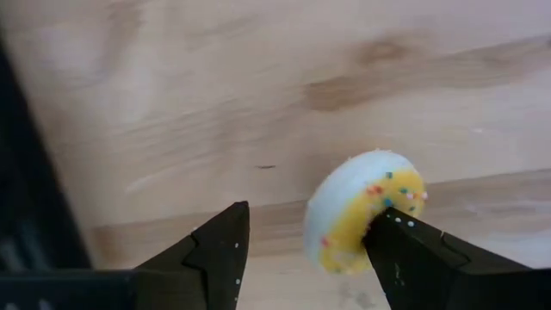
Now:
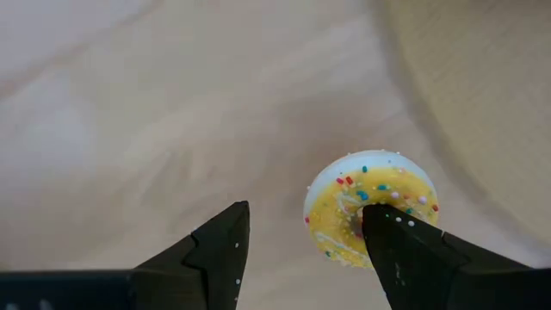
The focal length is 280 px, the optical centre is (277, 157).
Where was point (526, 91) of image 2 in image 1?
out of view
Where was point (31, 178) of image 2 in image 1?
out of view
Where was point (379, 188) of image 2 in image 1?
moved
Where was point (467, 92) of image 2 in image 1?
out of view
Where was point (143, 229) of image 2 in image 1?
out of view
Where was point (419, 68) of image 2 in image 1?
out of view
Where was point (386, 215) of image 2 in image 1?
on the gripper
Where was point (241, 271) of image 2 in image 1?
on the gripper
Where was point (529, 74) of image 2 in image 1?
out of view
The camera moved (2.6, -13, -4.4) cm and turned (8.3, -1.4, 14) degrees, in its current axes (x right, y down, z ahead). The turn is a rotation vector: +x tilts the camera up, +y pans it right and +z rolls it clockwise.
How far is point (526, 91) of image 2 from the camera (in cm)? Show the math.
In image 1: out of view, so can't triangulate
Depth ≈ 12.2 cm
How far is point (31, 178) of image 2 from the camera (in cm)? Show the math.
In image 1: out of view, so can't triangulate
Depth ≈ 14.5 cm
